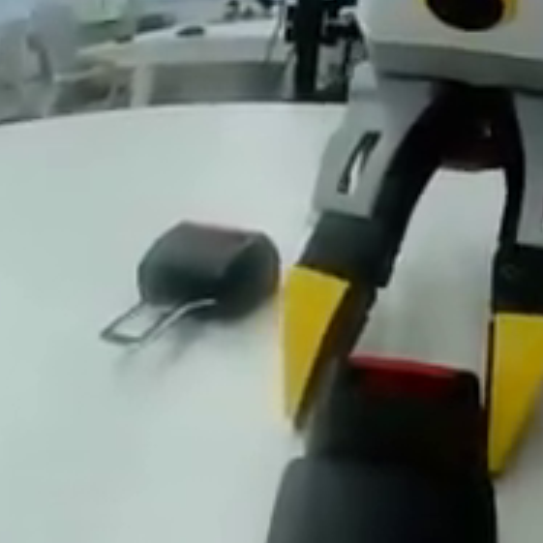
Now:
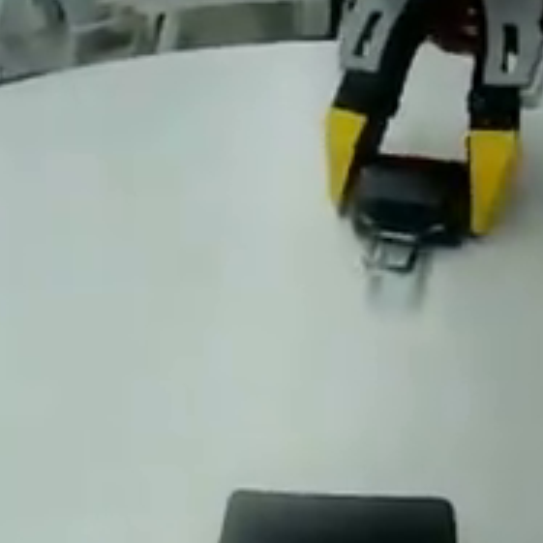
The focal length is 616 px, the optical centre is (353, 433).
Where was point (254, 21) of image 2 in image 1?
[233, 81]
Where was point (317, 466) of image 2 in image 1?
out of view
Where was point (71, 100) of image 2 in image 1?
out of view
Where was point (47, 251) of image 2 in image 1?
out of view
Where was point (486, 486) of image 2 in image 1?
out of view
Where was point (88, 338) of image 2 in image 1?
out of view
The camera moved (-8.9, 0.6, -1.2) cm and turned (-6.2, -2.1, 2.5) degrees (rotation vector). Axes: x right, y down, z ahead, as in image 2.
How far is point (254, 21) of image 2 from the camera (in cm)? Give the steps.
Same point in image 1: (233, 81)
Lens distortion: too large to triangulate
Estimated depth: about 218.3 cm
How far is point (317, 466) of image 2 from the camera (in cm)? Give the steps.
Same point in image 1: out of view, so can't triangulate
Estimated depth: about 17.6 cm
